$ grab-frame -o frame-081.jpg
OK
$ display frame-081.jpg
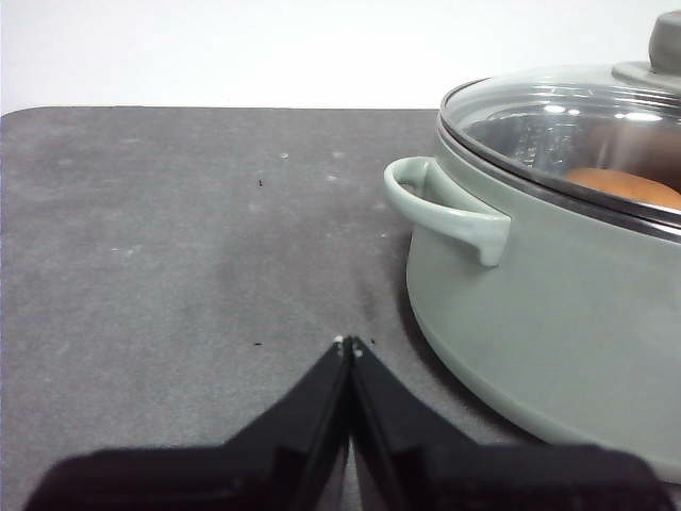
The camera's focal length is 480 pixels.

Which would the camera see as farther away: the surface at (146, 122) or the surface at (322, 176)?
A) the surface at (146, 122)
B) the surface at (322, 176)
A
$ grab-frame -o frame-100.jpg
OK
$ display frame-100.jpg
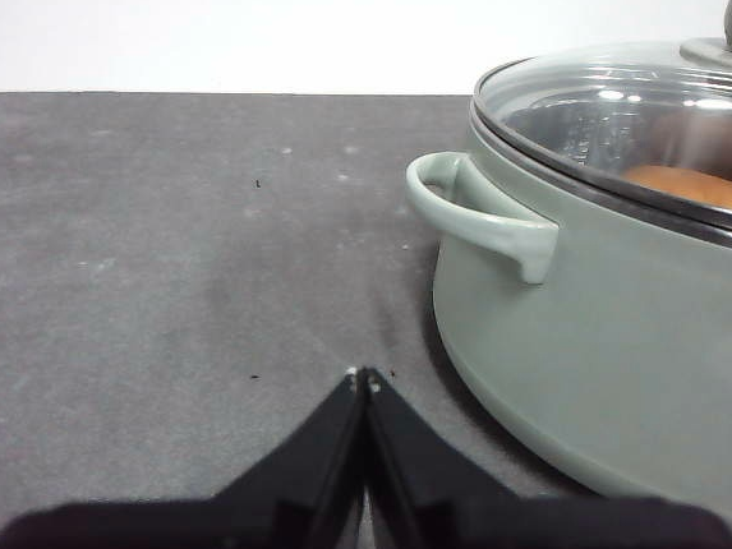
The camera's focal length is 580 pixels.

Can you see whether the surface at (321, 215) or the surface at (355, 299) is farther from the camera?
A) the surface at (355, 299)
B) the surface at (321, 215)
B
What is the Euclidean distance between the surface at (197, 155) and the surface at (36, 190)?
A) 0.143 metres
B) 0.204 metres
A
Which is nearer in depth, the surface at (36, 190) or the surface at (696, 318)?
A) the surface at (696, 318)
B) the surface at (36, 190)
A
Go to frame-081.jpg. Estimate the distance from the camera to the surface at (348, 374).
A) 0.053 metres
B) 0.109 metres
B
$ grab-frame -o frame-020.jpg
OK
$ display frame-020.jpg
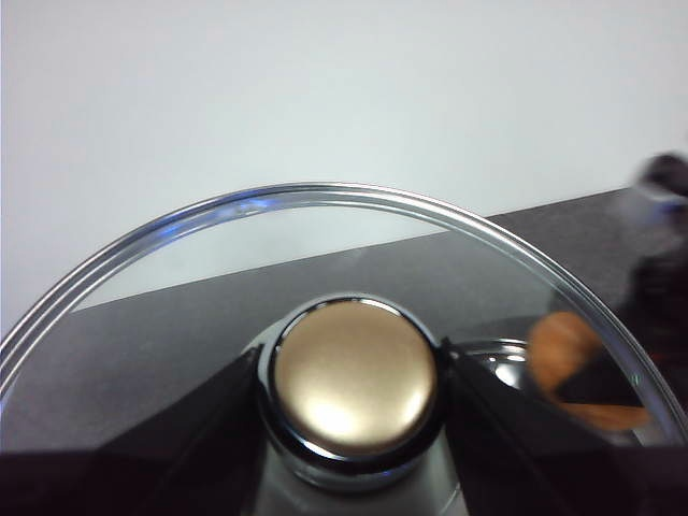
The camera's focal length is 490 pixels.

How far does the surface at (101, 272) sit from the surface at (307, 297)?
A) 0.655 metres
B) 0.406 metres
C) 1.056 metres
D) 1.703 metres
A
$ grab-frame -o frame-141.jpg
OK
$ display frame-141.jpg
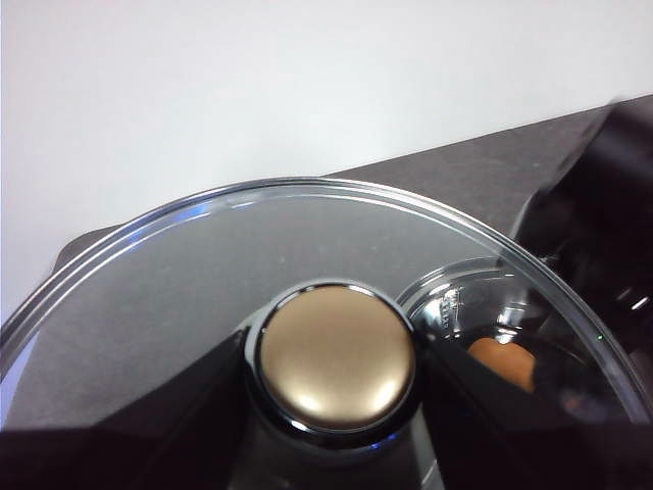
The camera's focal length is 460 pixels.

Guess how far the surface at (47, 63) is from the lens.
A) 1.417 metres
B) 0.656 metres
B
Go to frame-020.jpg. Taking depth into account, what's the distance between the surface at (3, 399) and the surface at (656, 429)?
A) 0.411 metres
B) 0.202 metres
B
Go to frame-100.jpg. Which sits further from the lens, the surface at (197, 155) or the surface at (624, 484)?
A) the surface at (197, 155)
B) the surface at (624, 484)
A
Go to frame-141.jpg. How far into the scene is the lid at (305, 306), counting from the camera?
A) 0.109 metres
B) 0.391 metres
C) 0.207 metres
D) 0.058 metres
A
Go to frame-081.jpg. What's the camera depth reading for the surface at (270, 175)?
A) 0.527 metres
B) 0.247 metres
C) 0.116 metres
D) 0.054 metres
A
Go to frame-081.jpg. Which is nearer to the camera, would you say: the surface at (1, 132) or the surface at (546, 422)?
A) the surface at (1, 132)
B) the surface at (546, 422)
B
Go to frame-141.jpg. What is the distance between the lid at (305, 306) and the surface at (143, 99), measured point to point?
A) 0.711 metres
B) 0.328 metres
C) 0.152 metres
A
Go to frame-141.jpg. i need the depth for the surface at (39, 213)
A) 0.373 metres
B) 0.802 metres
B
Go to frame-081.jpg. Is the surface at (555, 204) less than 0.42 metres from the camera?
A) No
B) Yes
B
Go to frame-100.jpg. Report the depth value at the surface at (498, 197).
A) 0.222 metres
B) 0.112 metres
A
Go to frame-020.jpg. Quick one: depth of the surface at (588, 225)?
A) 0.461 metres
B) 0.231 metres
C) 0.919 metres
C
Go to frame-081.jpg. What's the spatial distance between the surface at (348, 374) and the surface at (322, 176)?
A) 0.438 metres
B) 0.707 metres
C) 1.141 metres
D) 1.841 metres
A
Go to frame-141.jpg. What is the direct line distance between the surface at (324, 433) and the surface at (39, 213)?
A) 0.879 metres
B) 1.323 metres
A
